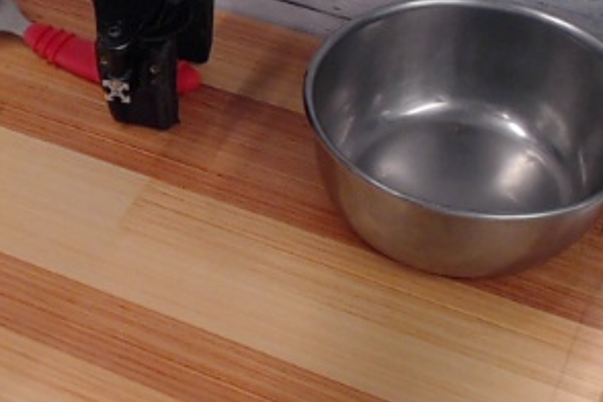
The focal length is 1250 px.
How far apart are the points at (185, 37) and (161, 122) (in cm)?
4.9
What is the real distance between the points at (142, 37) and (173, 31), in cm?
6.9
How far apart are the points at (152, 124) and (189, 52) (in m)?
0.049
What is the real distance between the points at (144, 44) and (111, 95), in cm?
2.3
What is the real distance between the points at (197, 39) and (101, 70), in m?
0.068
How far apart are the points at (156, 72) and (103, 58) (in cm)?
2.1
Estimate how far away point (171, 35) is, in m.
0.535
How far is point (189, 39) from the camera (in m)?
0.534
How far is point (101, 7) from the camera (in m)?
0.464
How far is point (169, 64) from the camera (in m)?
0.472
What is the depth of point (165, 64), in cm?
46.9
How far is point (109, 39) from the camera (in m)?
0.451
